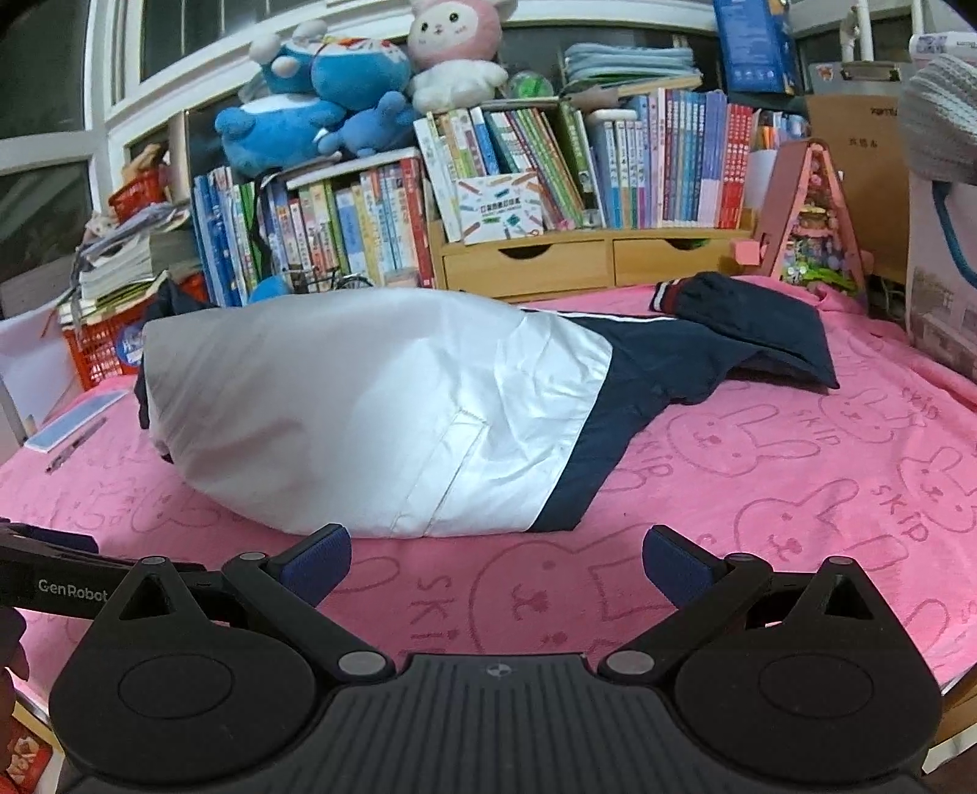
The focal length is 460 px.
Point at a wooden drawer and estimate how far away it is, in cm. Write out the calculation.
Location: (496, 271)
Opposite edges: (445, 274), (613, 263)
Size in pixels = √((613 - 445)² + (274 - 263)²) = 168 px
True size ≈ 23.6 cm
Depth = focal length · true size / size in pixels = 460 · 23.6 / 168 = 64.6 cm
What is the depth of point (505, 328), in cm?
28.0
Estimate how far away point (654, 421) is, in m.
0.305
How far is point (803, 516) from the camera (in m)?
0.203
